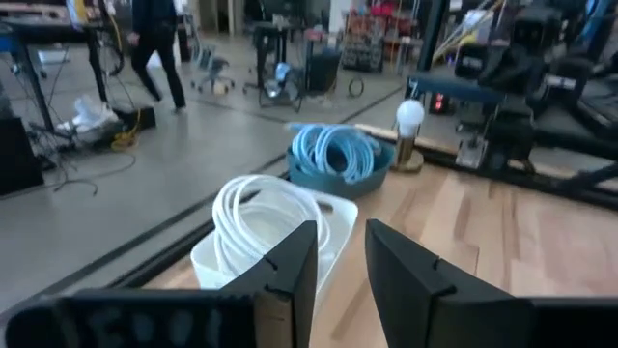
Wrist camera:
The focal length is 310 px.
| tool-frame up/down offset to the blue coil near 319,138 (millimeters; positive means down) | 69 |
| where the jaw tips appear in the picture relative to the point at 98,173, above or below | below |
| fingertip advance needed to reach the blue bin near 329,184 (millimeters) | 394 |
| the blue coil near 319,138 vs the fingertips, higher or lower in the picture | higher |
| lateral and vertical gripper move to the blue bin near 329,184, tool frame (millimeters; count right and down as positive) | [18, 136] |
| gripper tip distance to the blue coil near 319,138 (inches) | 17.5 |
